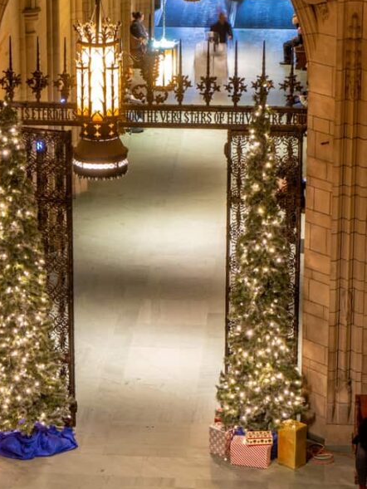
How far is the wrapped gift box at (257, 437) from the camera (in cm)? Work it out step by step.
Endpoints: (245, 437), (273, 438)
Actual size ≈ 32.2 cm
Apparent size = √((273 - 245)² + (438 - 437)²) = 28 px
Focal length ≈ 1680 px
Depth = focal length × actual size / apparent size = 1680 × 32.2 / 28 = 1932.0 cm
